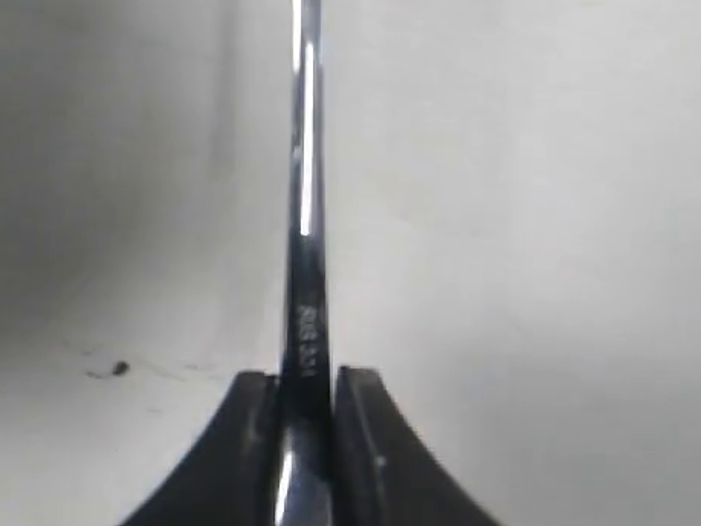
What's the 3D distance the point at (145, 493) to the point at (319, 37) (inches)? Digits only.
Answer: 4.3
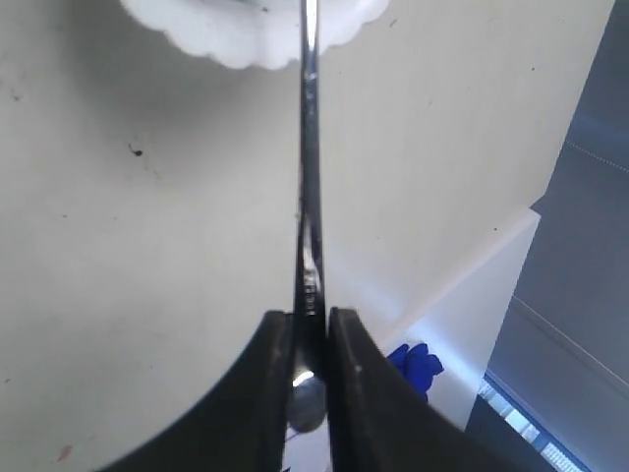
What's the 3D distance the spoon seen at (310, 188) to the point at (370, 265) (inches)? Digits only.
Answer: 14.4
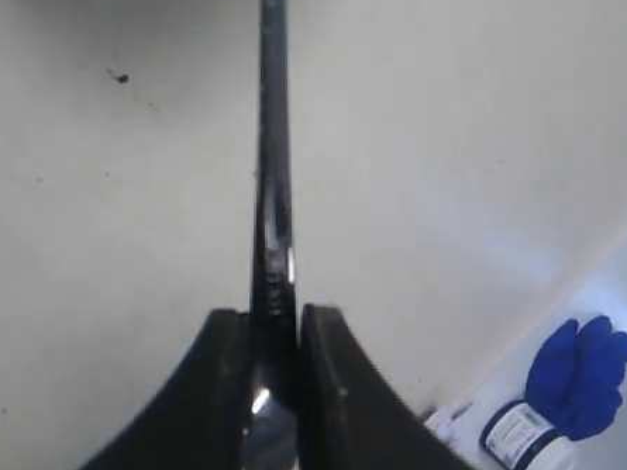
What's the 3D distance the white bottle seen at (527, 442) to the blue glove seen at (584, 369) (inches)? Digits only.
Answer: 3.7
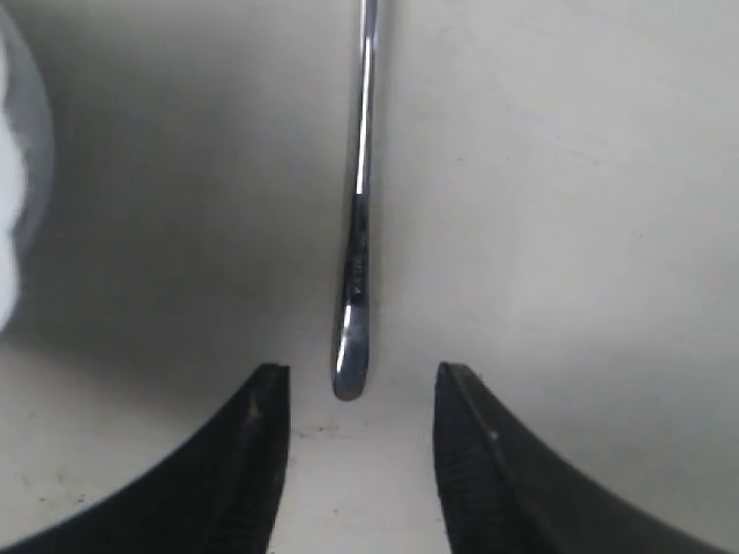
What's the 3D distance the handle seen at (357, 232) to the point at (417, 77) (inches)? Digits only.
Answer: 1.8
